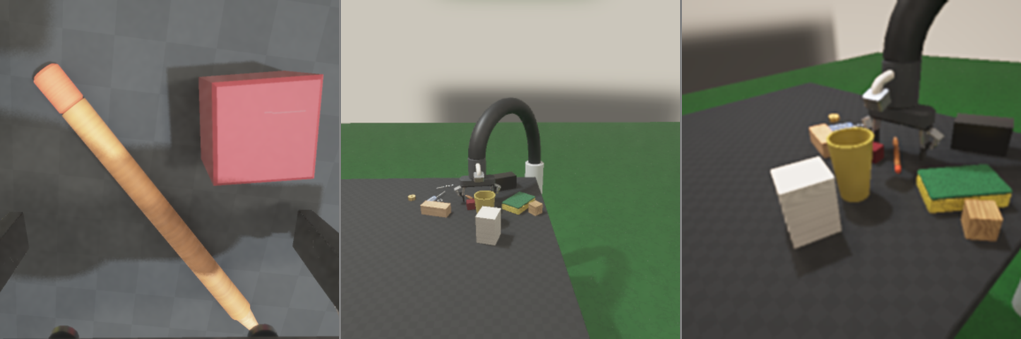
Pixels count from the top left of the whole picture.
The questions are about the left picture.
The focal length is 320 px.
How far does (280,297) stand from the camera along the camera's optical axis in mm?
145

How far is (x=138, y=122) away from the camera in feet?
0.384

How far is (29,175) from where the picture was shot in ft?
0.399

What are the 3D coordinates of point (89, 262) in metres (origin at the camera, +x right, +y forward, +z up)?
(-0.034, 0.135, -0.039)

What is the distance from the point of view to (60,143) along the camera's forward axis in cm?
11.8

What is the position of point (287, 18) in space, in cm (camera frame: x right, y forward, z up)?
(3.9, 10.8, 5.0)

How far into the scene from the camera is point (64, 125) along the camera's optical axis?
11.6 centimetres

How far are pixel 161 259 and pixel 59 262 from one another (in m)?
0.043

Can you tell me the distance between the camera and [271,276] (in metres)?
0.142

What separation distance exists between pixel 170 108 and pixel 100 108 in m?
0.025

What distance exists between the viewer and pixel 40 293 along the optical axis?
0.458 ft

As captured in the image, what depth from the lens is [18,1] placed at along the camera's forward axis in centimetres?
10.3
